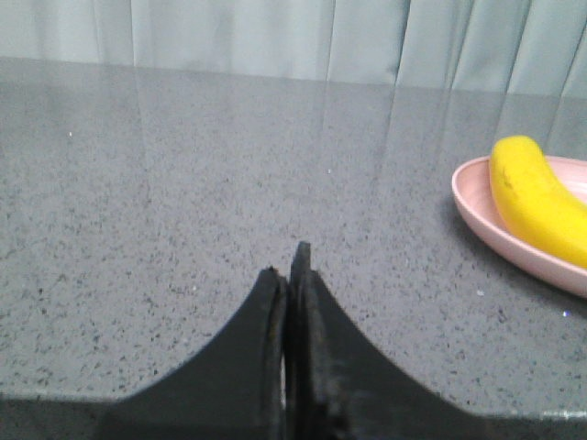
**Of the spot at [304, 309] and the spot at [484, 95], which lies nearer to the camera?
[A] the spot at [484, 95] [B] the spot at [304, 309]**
B

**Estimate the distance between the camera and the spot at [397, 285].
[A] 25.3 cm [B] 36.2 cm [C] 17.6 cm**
A

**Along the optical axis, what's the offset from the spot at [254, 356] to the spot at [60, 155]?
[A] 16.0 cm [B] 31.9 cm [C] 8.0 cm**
B

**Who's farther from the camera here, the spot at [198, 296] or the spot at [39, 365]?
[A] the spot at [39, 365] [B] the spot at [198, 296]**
B

